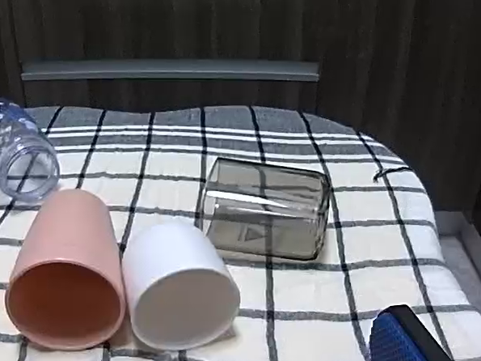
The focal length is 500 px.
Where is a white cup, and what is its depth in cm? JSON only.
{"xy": [179, 287], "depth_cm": 27.7}
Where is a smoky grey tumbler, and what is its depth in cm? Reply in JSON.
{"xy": [267, 210], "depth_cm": 35.8}
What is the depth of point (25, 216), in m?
0.43
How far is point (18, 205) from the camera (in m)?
0.44
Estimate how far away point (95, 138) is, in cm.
55.4
